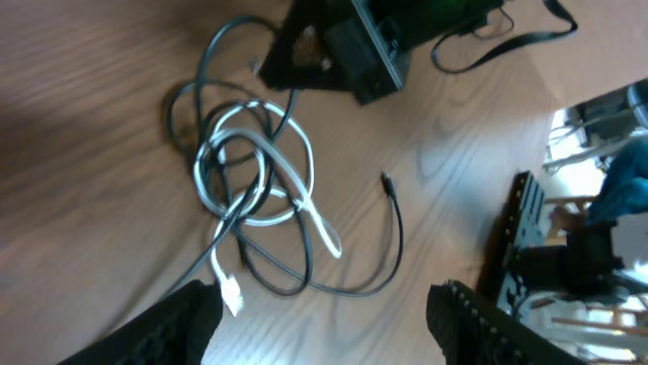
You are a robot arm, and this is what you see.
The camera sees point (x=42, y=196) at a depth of 0.210 m.
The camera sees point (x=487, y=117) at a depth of 0.586 m.
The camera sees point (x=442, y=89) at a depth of 0.522 m.
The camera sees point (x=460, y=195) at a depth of 0.481 m.
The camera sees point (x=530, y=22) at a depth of 0.737 m.
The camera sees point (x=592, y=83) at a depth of 0.757 m.
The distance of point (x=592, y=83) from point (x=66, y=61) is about 0.973 m.
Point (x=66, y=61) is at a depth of 0.236 m.
